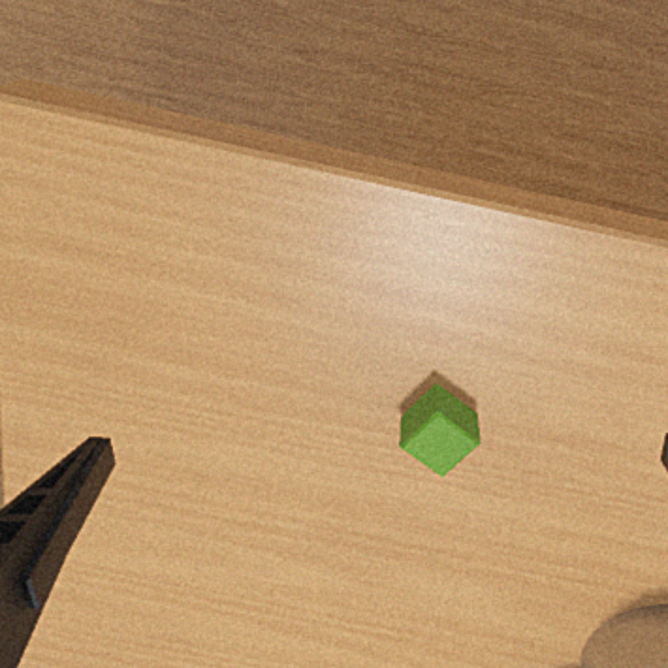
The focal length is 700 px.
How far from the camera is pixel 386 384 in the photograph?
26.6 centimetres

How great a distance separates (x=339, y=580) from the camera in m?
0.317

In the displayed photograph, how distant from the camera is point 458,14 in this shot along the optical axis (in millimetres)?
1042

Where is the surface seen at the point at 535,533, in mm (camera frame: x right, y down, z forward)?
(85, 84, 292)

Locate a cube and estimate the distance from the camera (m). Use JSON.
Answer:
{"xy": [439, 429], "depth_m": 0.248}

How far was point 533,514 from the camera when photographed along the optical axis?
28.8 cm

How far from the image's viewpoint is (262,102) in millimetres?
1139

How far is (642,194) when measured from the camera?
44.68 inches

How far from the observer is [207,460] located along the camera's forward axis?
29.3 centimetres

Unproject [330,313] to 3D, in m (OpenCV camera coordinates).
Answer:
(-0.001, -0.008, 0.255)

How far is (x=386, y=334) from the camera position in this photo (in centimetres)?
25.6

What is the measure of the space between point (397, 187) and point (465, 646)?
0.732 ft
